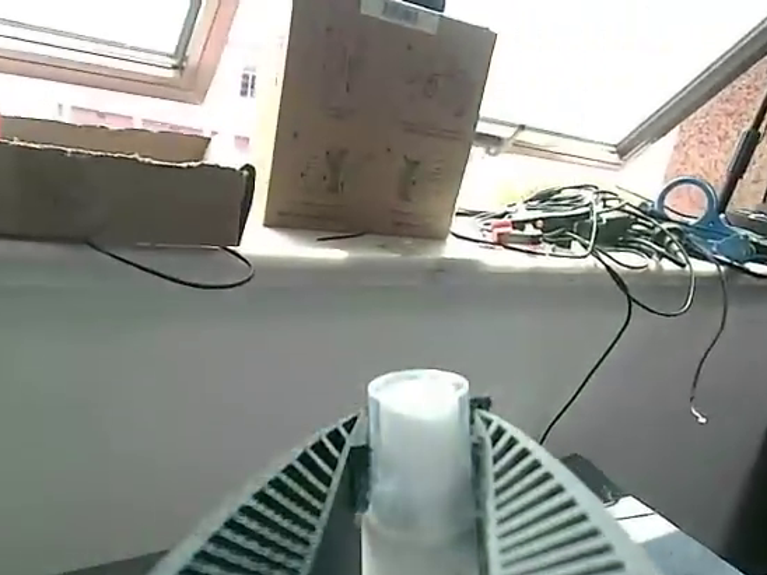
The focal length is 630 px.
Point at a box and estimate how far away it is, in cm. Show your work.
Position in the image: (371, 84)
Edges: (259, 108), (474, 123)
Span in the image = √((474 - 259)² + (123 - 108)²) = 216 px
Real span ≈ 17.2 cm
Depth = focal length × real span / span in the image = 630 × 17.2 / 216 = 50.2 cm
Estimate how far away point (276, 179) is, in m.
0.469
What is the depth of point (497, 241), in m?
0.567
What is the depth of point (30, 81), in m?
0.750
